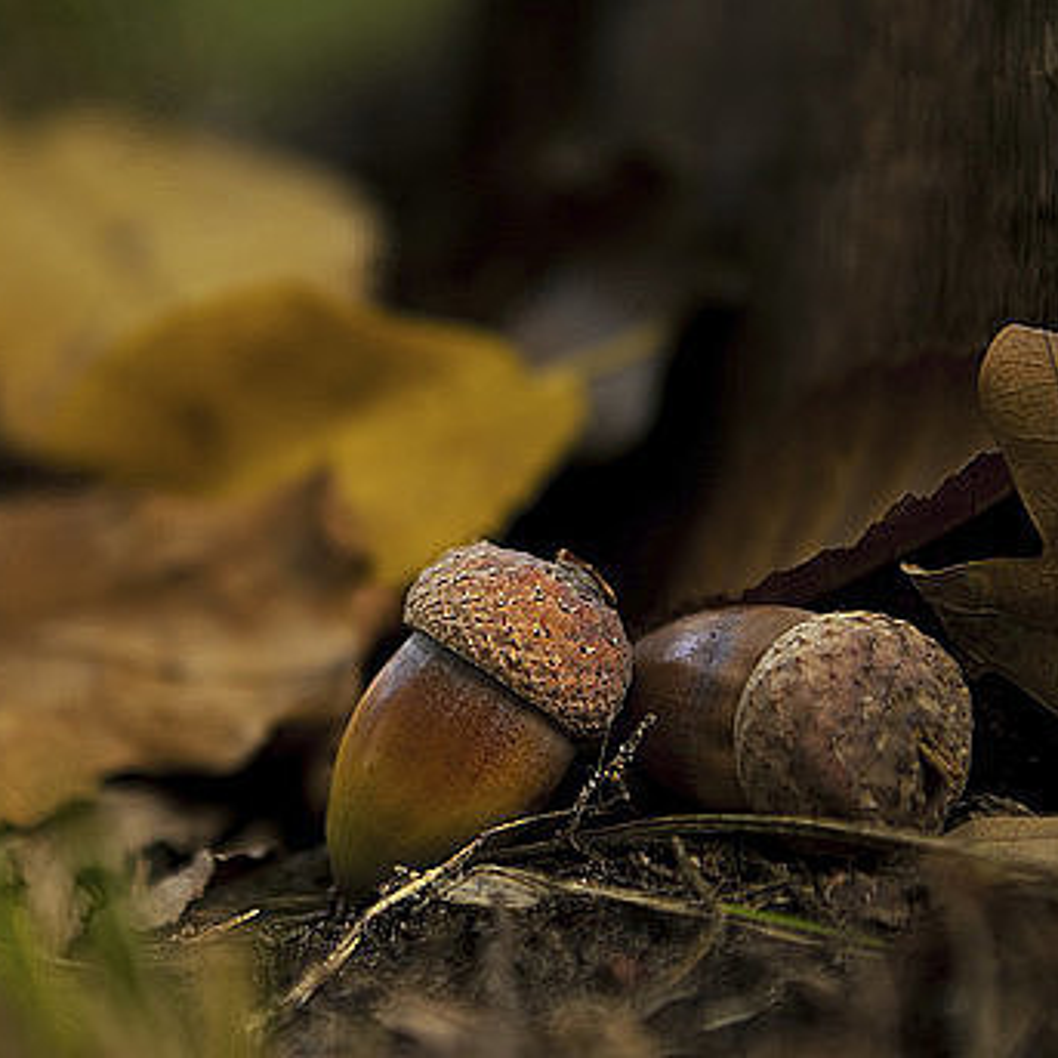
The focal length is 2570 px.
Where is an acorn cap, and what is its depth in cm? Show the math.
Position in the image: (529, 630)
Edges: (430, 566), (624, 692)
Size in pixels = √((624 - 430)² + (692 - 566)²) = 231 px
Physical size ≈ 1.7 cm
Depth = focal length × physical size / size in pixels = 2570 × 1.7 / 231 = 18.9 cm
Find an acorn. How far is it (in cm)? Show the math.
Position in the image: (473, 707)
Edges: (337, 883), (584, 566)
Size in pixels = √((584 - 337)² + (883 - 566)²) = 402 px
Physical size ≈ 2.9 cm
Depth = focal length × physical size / size in pixels = 2570 × 2.9 / 402 = 18.5 cm
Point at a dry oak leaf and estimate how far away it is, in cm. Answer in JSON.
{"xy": [32, 618], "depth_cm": 27.0}
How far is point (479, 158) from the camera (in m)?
0.368
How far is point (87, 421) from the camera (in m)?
0.289
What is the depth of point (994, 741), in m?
0.190
